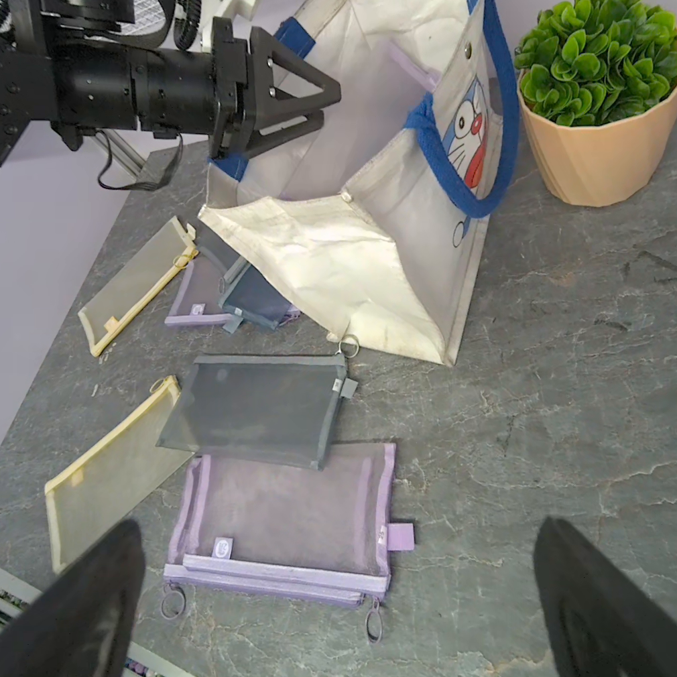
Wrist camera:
Suppose you drive the end effector forward by 0.3m. Would you still come up short of the canvas bag @ x=367, y=240? Yes or no?
No

Looking down from my wrist, is the canvas bag @ x=367, y=240 off to my left? Yes or no?
No

